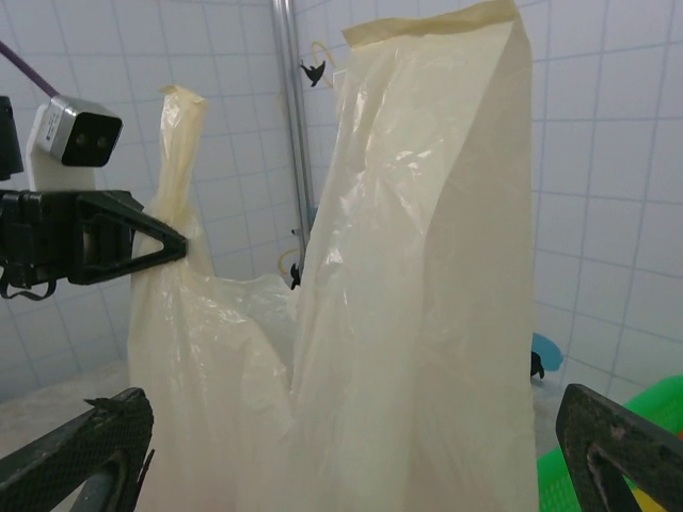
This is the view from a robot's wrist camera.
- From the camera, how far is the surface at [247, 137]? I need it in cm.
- 88.8 cm
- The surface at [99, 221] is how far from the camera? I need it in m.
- 0.292 m
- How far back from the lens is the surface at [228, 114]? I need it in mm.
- 854 mm
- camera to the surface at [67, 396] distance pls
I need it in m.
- 0.669 m
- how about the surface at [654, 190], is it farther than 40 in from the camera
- nope
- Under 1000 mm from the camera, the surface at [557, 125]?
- yep
